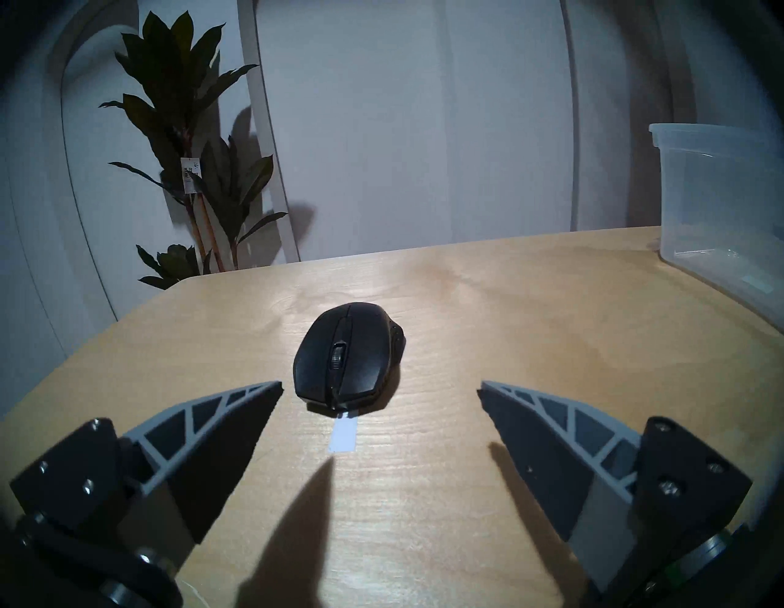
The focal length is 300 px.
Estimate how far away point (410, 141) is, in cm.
130.3
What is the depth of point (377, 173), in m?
1.36
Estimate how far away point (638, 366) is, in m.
0.17
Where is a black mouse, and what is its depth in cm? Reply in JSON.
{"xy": [348, 357], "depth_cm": 17.4}
